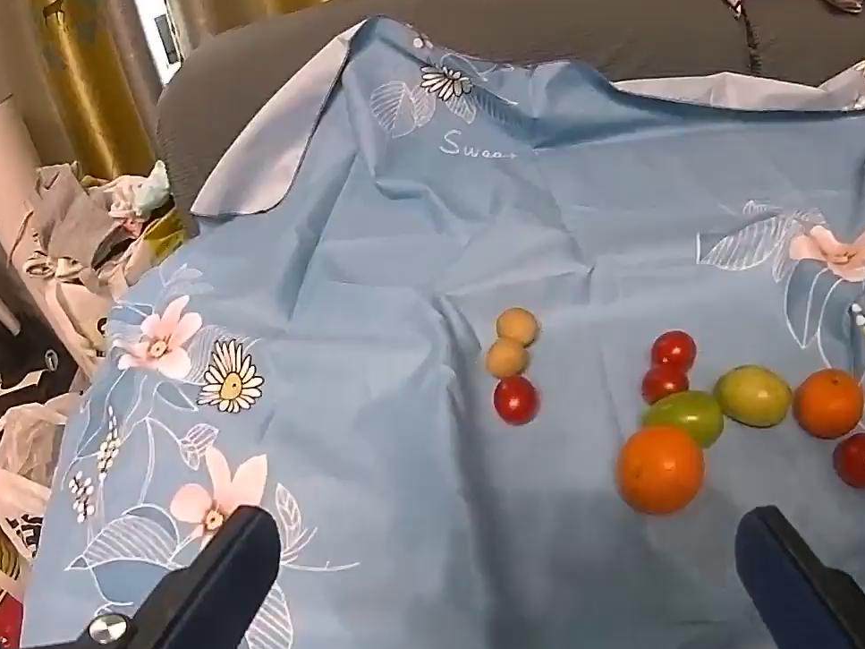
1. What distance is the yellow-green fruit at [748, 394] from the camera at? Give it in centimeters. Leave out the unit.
29.4
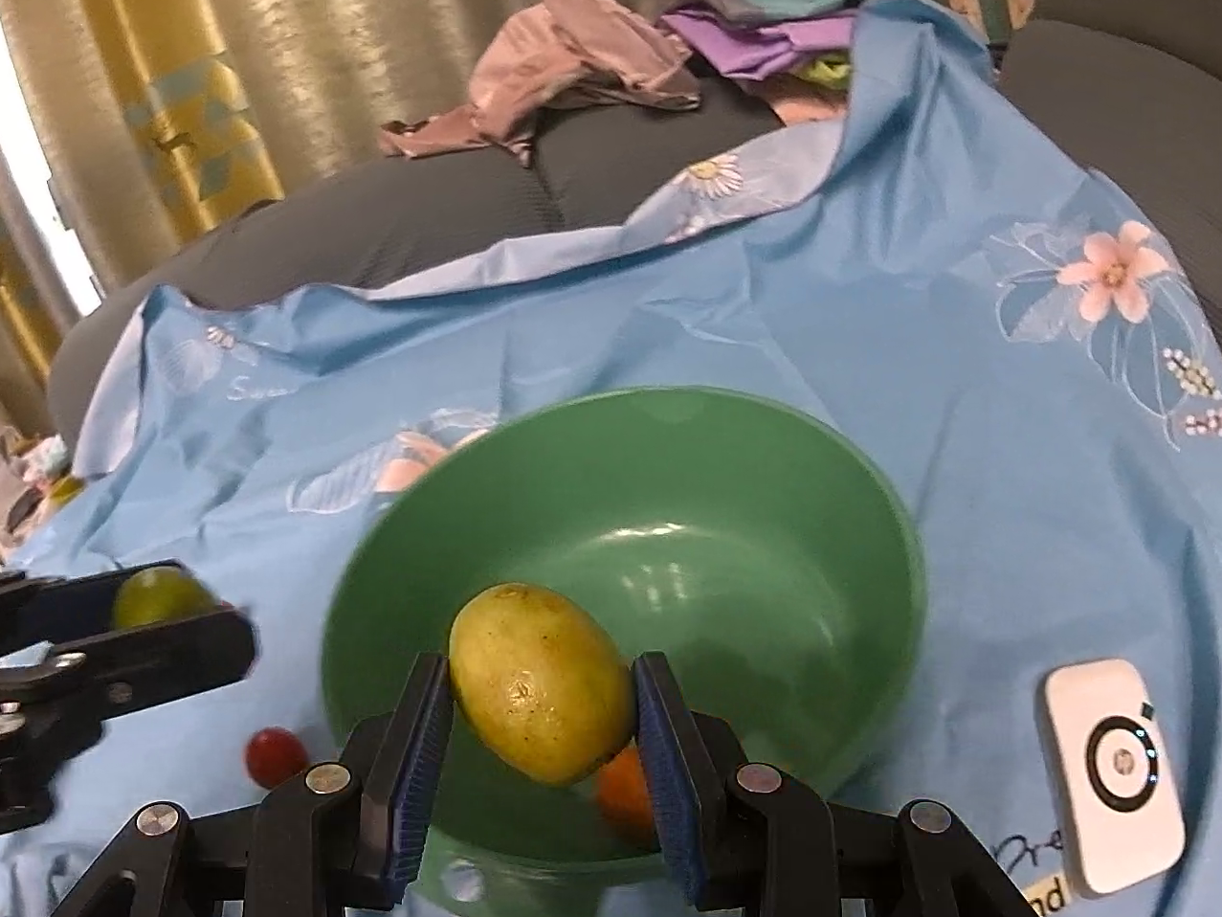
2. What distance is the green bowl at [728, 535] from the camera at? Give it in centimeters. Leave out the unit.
26.2
